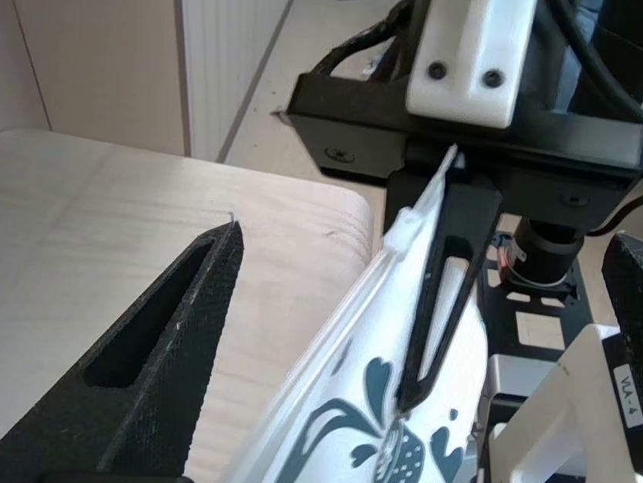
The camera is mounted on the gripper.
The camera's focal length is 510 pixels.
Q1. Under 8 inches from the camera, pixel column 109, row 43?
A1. no

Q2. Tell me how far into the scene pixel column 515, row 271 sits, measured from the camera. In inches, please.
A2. 25.5 inches

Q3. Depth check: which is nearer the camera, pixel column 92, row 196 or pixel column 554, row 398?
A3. pixel column 554, row 398

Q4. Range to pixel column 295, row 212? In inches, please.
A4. 18.7 inches

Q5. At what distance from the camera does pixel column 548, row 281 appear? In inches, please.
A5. 24.7 inches

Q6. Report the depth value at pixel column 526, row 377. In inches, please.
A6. 21.3 inches

